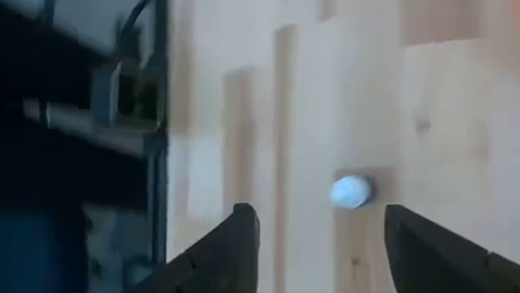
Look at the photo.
is the white cap on the gripper's right side yes
Give the depth of the white cap relative to the camera. Report lengths in centimetres. Roughly is fine. Spell it out. twenty centimetres
